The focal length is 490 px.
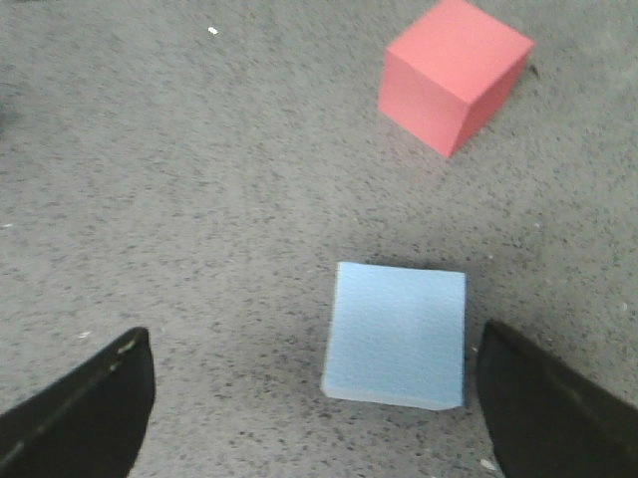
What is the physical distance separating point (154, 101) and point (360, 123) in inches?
5.83

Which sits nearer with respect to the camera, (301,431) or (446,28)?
(301,431)

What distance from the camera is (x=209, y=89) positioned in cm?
35.5

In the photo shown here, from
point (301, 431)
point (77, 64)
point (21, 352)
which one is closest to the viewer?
point (301, 431)

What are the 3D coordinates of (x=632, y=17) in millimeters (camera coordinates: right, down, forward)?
(235, -156, 366)

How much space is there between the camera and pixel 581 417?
0.077 meters

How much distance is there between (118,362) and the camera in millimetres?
96

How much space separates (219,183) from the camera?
32.4 centimetres

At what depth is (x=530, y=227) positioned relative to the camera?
0.995ft

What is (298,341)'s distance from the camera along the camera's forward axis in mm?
282

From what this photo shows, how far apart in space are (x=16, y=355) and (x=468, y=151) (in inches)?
11.90

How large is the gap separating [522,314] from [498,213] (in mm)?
64

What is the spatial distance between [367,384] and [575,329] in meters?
0.140

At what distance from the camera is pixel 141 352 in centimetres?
10.6

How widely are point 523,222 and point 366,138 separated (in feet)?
0.373

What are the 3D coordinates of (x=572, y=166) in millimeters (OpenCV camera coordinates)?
(165, -39, 319)

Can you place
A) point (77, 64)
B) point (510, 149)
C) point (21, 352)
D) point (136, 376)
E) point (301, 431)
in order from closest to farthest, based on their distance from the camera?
1. point (136, 376)
2. point (301, 431)
3. point (21, 352)
4. point (510, 149)
5. point (77, 64)

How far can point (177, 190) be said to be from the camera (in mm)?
323

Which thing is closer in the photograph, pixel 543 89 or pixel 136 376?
pixel 136 376

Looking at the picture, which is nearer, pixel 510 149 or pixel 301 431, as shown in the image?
pixel 301 431

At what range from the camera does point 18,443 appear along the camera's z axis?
0.229 ft

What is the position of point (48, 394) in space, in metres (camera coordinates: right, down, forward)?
(-0.045, 0.028, 0.084)

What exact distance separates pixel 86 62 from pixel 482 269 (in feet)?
1.041
